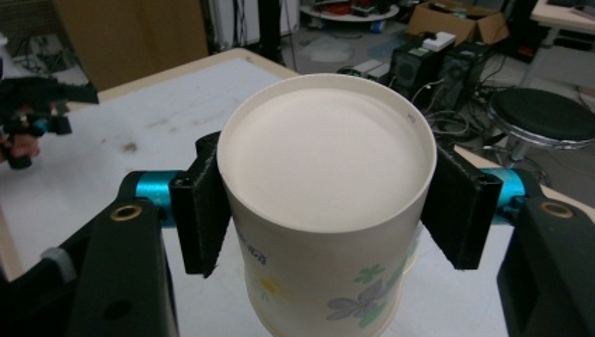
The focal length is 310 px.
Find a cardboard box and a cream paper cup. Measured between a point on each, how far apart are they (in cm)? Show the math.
Cardboard box: pixel (469, 21), depth: about 214.3 cm
Cream paper cup: pixel (327, 148), depth: about 8.6 cm
Difference in the image plane: about 158.9 cm
Depth difference = 214.3 - 8.6 = 205.7 cm
Total distance = sqrt(difference in the image plane^2 + depth difference^2) = sqrt(158.9^2 + 205.7^2) = 259.9 cm
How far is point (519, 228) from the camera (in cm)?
6.7
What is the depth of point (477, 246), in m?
0.079
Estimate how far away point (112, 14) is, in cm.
162.7
